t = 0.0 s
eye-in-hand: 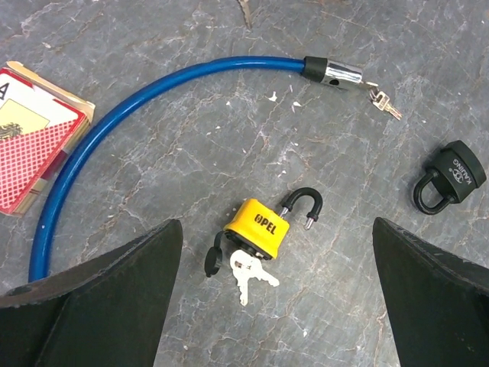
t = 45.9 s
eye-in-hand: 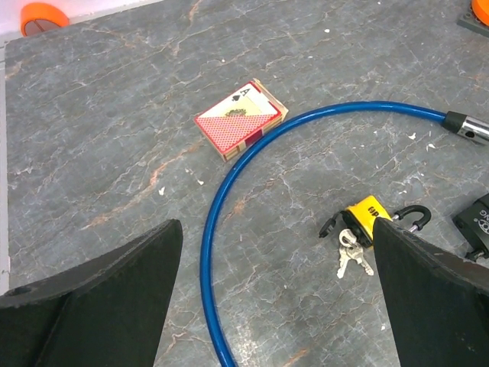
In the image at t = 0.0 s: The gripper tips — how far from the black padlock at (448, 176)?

It measures 0.275 m.

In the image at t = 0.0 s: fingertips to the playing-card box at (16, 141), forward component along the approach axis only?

0.096 m in the pointing direction.

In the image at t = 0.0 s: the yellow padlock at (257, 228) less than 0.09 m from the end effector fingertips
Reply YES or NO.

NO

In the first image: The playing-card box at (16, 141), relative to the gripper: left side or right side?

Should be left.

